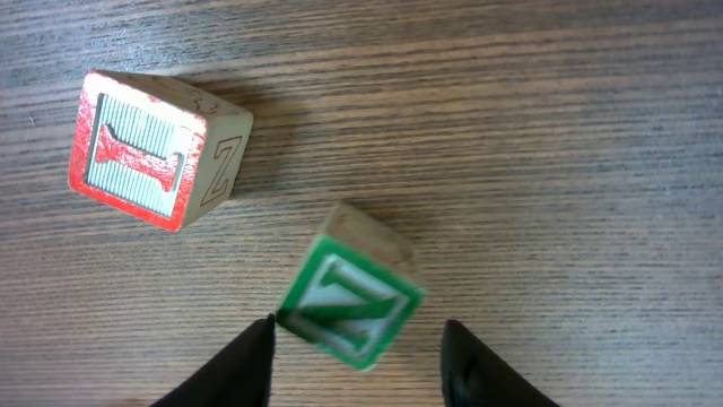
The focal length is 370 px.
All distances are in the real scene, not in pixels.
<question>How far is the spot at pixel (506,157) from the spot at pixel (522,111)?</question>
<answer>0.014 metres.</answer>
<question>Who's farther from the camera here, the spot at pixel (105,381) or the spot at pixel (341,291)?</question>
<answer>The spot at pixel (105,381).</answer>
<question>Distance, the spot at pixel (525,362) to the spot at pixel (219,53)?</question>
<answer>0.141 metres.</answer>
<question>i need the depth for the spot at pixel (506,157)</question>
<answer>0.107 metres.</answer>
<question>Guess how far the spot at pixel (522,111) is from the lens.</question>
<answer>0.103 metres.</answer>
